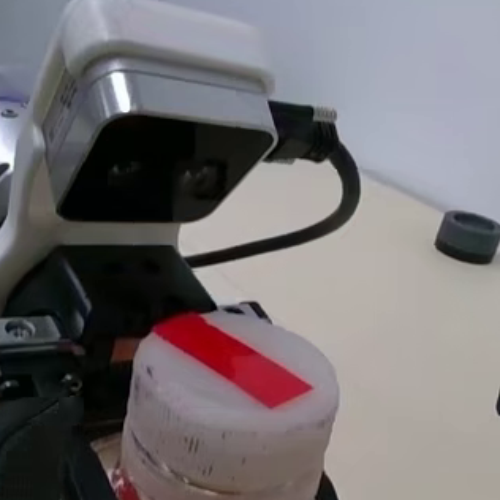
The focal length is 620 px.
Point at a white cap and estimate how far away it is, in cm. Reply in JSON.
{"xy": [220, 458], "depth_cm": 10.5}
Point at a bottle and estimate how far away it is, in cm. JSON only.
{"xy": [233, 394], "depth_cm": 10.8}
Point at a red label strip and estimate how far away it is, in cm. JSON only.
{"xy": [252, 371], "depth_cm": 11.4}
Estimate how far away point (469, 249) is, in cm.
65.2
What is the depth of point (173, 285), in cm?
16.7
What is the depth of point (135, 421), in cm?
11.6
